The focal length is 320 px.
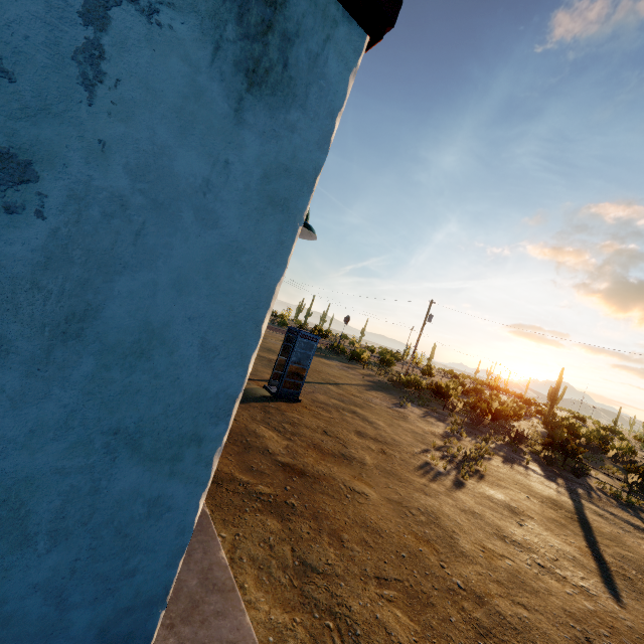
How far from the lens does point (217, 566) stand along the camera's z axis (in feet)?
12.6

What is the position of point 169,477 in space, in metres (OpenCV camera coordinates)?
(-0.81, 0.82, 1.71)

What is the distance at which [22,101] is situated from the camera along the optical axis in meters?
1.17

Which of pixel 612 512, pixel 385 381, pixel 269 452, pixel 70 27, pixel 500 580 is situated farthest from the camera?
pixel 385 381

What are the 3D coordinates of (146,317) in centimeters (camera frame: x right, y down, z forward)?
(-82, -2, 151)

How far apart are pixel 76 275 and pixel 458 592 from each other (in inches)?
251

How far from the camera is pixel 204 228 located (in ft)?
5.19

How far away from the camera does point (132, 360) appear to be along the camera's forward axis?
1.51 metres

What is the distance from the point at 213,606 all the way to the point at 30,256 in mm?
3833

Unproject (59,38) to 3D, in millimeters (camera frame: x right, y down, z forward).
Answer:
(-973, -1052, 1195)

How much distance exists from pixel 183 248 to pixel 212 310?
0.34 metres

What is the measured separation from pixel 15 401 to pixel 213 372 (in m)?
0.79

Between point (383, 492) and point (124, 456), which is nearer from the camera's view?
point (124, 456)

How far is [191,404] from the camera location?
1.70 m

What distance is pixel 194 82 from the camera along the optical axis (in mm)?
1451

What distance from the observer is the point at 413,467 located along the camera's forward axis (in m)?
9.88

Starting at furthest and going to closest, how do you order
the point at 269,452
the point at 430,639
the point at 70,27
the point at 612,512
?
the point at 612,512 > the point at 269,452 > the point at 430,639 > the point at 70,27

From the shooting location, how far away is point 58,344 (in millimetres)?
1354

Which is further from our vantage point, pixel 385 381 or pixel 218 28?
pixel 385 381

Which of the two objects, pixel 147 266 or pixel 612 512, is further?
pixel 612 512

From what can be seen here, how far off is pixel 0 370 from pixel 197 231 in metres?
0.96

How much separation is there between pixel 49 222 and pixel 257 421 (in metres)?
8.56

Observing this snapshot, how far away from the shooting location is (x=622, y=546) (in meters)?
9.37
